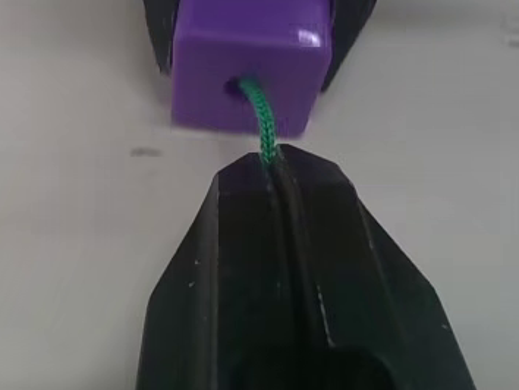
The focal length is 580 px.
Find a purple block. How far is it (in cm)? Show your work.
Pixel: (252, 18)
Edges: (176, 28), (329, 45)
Apparent size = √((329 - 176)² + (45 - 28)²) = 154 px
Physical size ≈ 2.8 cm
Depth = focal length × physical size / apparent size = 580 × 2.8 / 154 = 10.5 cm
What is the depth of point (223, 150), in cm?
12.1
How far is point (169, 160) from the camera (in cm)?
12.0
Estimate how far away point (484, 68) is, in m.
0.143
